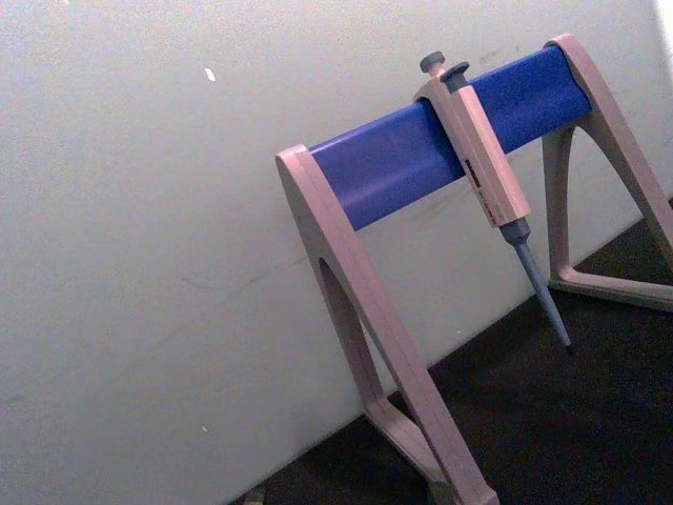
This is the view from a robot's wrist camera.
**Question:** What's the depth to the pale wall at x=158, y=209 (m)? Return JSON.
**Answer:** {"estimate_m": 0.373}

